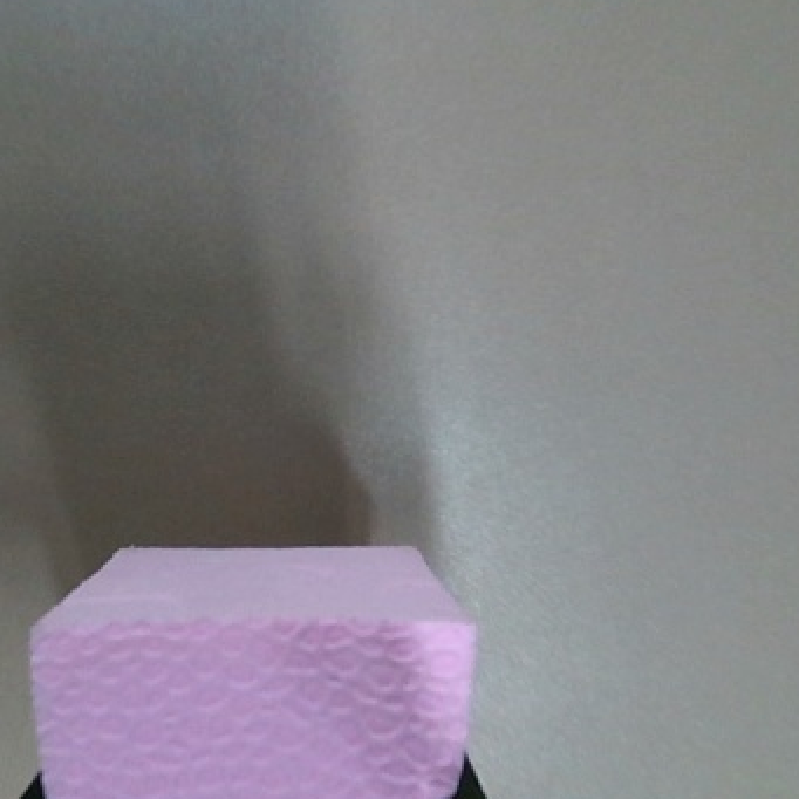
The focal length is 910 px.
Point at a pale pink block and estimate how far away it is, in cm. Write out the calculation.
Pixel: (254, 711)
Edges: (43, 765), (460, 765)
Apparent span = 460 - 43 = 417 px
Physical span ≈ 5.7 cm
Distance from the camera = focal length × physical span / apparent span = 910 × 5.7 / 417 = 12.4 cm
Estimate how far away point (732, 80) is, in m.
0.210
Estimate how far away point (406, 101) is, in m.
0.206
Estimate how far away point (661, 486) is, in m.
0.216
